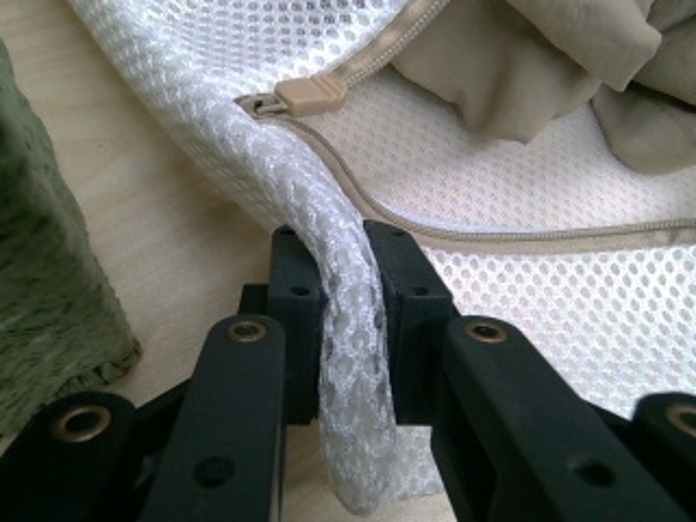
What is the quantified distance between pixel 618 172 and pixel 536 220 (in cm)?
4.1

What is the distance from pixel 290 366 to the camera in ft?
0.265

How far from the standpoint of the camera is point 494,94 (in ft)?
0.459

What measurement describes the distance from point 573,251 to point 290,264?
0.088 meters

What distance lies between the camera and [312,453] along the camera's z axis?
108 mm

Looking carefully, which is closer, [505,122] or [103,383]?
[103,383]

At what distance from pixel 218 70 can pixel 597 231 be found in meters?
0.113

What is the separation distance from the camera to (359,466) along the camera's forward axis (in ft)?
0.274

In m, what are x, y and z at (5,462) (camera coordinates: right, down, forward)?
(-0.038, 0.023, 0.049)

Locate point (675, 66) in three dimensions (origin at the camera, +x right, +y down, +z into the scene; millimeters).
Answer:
(100, -60, 153)

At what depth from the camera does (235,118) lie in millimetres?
91

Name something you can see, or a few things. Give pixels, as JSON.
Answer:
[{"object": "mesh", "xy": [340, 327]}]

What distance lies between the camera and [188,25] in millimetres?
120

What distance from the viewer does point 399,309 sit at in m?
0.081

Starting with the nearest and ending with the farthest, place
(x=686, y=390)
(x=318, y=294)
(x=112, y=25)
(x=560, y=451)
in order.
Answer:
(x=560, y=451) < (x=318, y=294) < (x=112, y=25) < (x=686, y=390)

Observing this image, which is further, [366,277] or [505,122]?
[505,122]

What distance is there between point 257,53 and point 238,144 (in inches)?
1.31

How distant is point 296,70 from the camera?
10.8 cm
